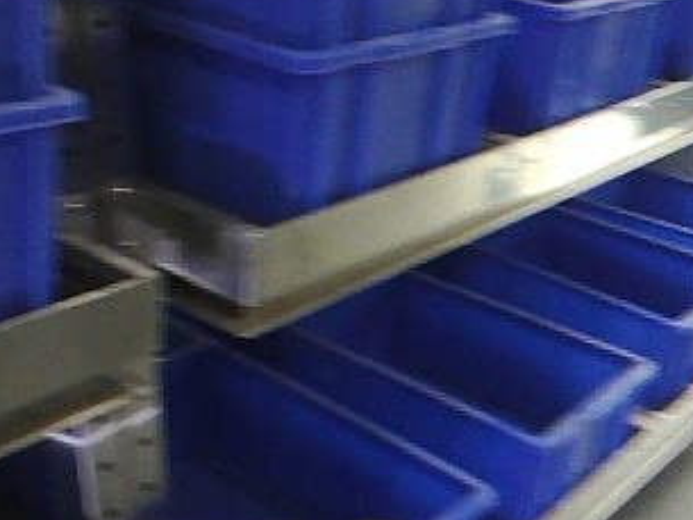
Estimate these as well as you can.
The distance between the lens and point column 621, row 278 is 219 cm.
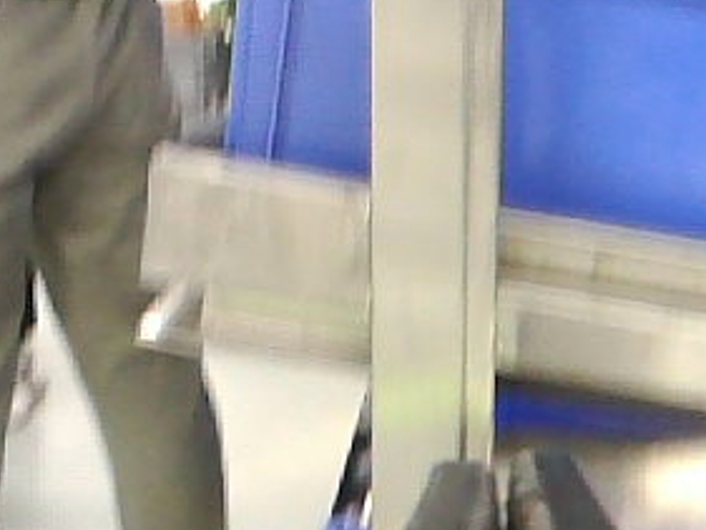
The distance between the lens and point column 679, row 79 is 68 cm.
